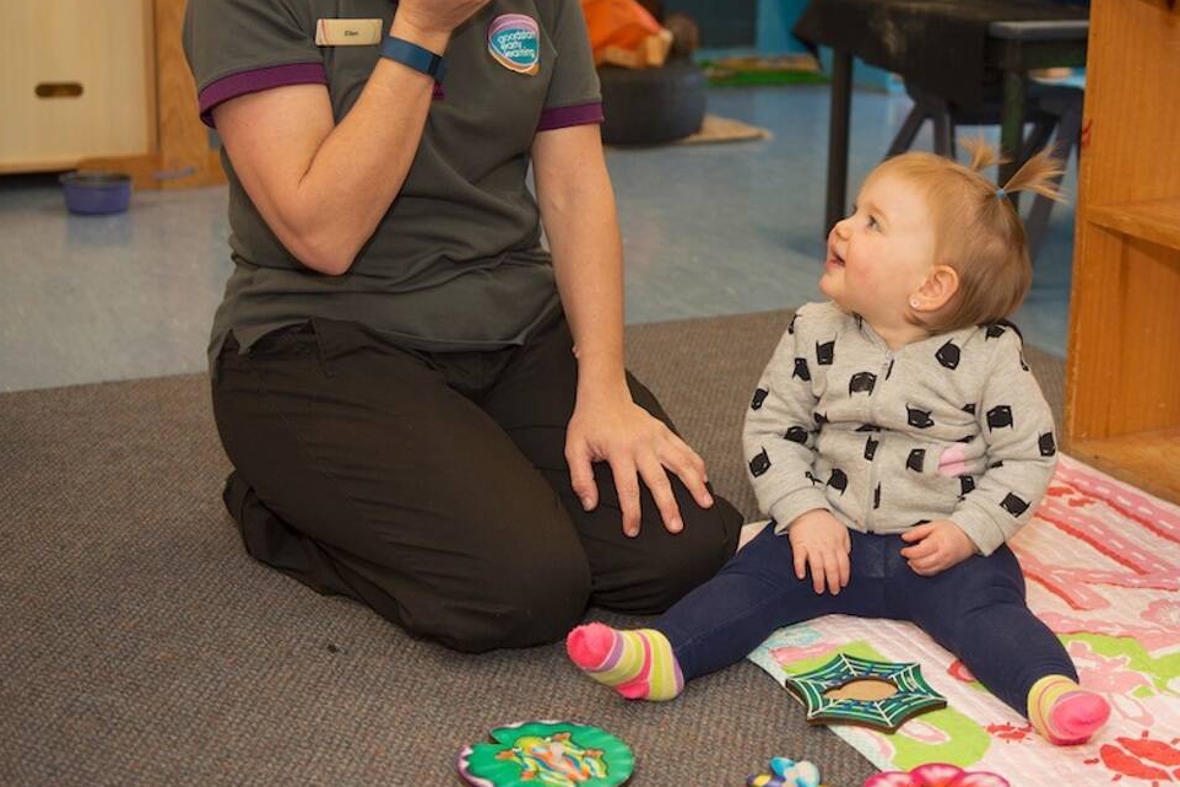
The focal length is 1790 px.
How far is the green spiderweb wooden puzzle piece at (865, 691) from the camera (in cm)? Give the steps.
Endpoints: (784, 684), (946, 700)
Physical span ≈ 17.0 cm
Apparent span = √((946 − 784)² + (700 − 684)²) = 163 px
Distance = focal length × physical span ÷ apparent span = 1790 × 17.0 ÷ 163 = 186.7 cm
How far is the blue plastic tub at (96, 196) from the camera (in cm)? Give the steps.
Endpoints: (62, 193), (132, 195)
Physical span ≈ 15.9 cm
Apparent span = √((132 − 62)² + (195 − 193)²) = 70 px
Distance = focal length × physical span ÷ apparent span = 1790 × 15.9 ÷ 70 = 406.6 cm
